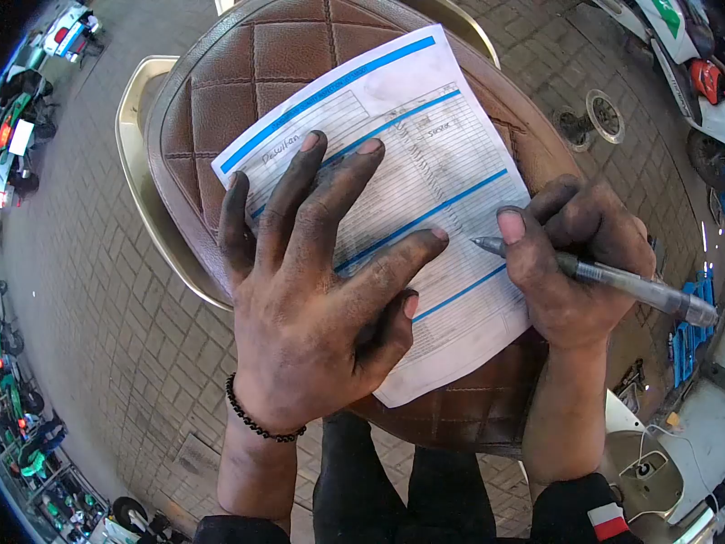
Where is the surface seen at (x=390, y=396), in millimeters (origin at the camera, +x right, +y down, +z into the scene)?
(19, 89, 187)

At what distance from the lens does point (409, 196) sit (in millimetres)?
144

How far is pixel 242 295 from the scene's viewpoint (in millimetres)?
144

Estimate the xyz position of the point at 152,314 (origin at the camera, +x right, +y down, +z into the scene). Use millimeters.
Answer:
(-1043, 194, 1086)

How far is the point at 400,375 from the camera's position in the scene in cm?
18.0

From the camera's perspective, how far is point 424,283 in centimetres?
15.7

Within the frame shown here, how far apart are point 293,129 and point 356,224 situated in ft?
0.21

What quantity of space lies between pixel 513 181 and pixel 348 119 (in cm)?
9.9

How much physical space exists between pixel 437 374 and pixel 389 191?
0.13m

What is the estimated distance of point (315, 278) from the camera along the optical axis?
0.13 metres

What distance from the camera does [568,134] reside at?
81.1 centimetres

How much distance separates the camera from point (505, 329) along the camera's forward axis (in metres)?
0.17

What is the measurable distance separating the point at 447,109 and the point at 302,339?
14.0 cm

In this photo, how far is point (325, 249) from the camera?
12.5cm

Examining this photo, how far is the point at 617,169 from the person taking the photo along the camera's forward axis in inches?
32.29

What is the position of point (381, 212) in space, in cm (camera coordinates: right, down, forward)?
(1.0, -3.1, 14.6)
